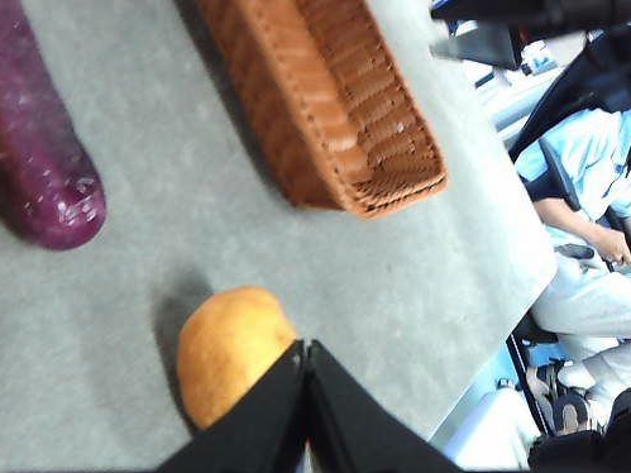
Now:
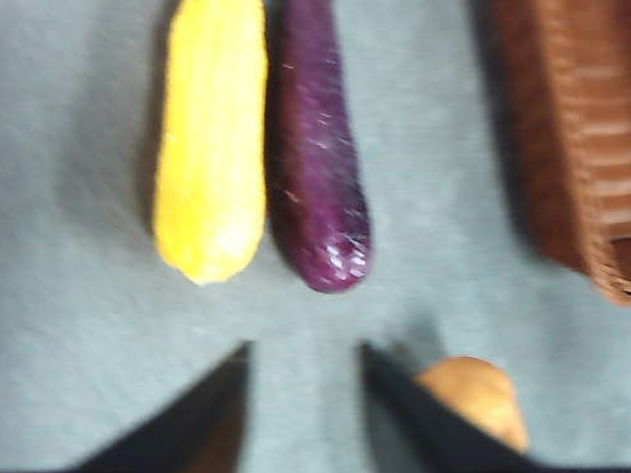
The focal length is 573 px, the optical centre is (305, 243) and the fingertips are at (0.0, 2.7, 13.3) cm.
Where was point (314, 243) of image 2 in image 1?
[32, 193]
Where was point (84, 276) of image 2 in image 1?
out of view
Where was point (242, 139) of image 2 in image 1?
out of view
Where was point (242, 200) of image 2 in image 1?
out of view
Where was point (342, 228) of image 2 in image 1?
[62, 174]
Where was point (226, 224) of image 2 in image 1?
out of view
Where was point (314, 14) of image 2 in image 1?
out of view
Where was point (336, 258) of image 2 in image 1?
[61, 204]
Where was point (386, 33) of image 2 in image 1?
[87, 19]
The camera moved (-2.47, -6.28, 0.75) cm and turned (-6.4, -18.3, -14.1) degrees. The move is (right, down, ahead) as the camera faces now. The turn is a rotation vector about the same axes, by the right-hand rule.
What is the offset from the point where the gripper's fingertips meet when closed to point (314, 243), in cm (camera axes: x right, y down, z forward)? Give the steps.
Same point in image 1: (32, 193)
Lens distortion: small
Without the rotation = (32, 193) rotated by (6.4, 18.3, 14.1) degrees = (254, 95)
Shift in y = 95 - 243 = -148 px
Pixels from centre = 95 - 243 = -148 px
Depth = (focal length * move down - pixels from centre * move ahead) / shift = (573 * (-6.28) - (-148) * 0.75) / (-148) = (-3598.44 - (-111)) / (-148) = -3487.44 / (-148) = 23.6 cm
Right of the camera = (x - centre x) * depth / focal length = (314 - 305) * 23.6 / 573 = 0.4 cm
Down from the camera = (y - centre y) * depth / focal length = (243 - 243) * 23.6 / 573 = 0.0 cm
From the fingertips = (right, down, depth) - fingertips = (0.4, 0.0, 23.6) - (0.0, 2.7, 13.3) = (0.4, -2.7, 10.3) cm
Would closing now pinch that exact spot? no
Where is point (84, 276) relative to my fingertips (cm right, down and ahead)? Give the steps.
Same point in image 1: out of view, so can't triangulate
Depth by eye ~ 21.5 cm
Right of the camera = (x - centre x) * depth / focal length = (84 - 305) * 21.5 / 573 = -8.3 cm
Down from the camera = (y - centre y) * depth / focal length = (276 - 243) * 21.5 / 573 = 1.2 cm
From the fingertips = (right, down, depth) - fingertips = (-8.3, 1.2, 21.5) - (0.0, 2.7, 13.3) = (-8.3, -1.5, 8.2) cm
Would closing now pinch that exact spot? no
